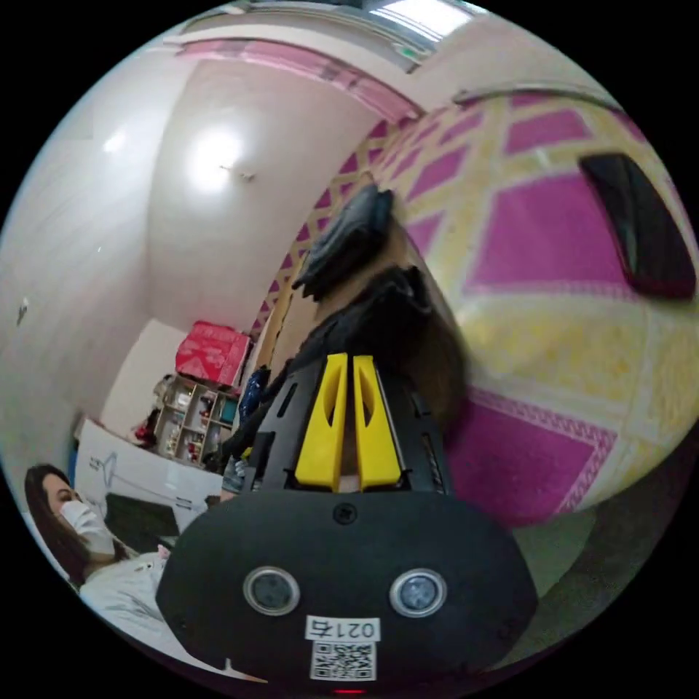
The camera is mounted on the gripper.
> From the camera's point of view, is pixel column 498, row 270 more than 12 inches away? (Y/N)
N
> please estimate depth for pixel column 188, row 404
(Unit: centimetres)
Approximately 243.3 centimetres.
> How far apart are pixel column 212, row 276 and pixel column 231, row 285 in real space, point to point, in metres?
They're about 0.300 metres apart.
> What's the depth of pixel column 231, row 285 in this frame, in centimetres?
Estimated at 237.5 centimetres.
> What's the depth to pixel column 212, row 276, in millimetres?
I'd estimate 2247 millimetres.
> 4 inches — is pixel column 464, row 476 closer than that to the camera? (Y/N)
N
